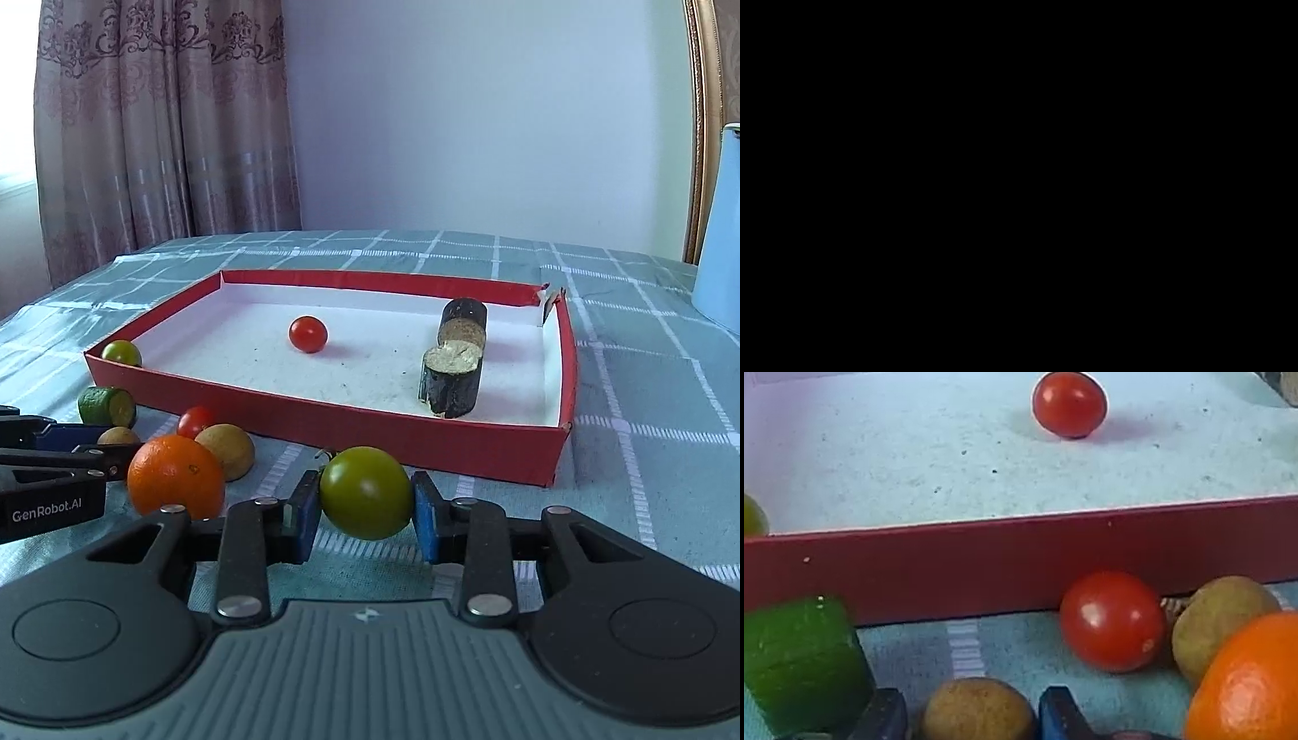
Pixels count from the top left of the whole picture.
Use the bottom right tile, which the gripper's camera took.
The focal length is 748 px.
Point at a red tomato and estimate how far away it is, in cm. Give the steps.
Location: (1070, 403)
Opposite edges: (1032, 404), (1107, 404)
Apparent size = 1107 - 1032 = 75 px
Real size ≈ 2.8 cm
Distance = focal length · real size / apparent size = 748 · 2.8 / 75 = 27.9 cm
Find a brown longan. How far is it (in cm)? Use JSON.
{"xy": [977, 734], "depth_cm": 14.1}
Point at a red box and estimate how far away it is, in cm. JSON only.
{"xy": [898, 585], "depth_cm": 18.9}
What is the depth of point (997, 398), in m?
0.311
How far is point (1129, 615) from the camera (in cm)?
17.4
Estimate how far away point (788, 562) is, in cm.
18.1
